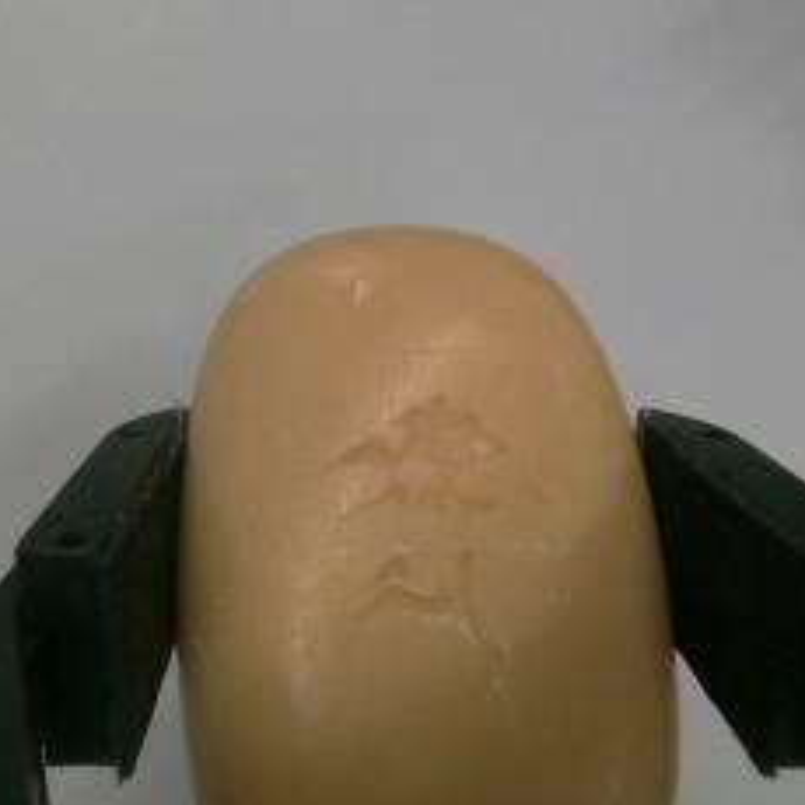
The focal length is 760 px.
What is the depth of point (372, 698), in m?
0.07
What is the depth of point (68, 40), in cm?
24.6
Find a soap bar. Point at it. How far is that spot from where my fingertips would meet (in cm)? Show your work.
Where the fingertips would meet: pixel (397, 470), depth ≈ 11.4 cm
Soap bar: pixel (428, 635), depth ≈ 7.4 cm
Ahead = object depth − fingertip depth = 7.4 − 11.4 = -4.0 cm
Right of the fingertips ≈ 0.0 cm
Down from the fingertips ≈ 1.3 cm
Straight-line distance = √(ahead² + right² + down²) = √((-4.0)² + 0.0² + 1.3²) = 4.2 cm
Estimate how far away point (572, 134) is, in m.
0.24
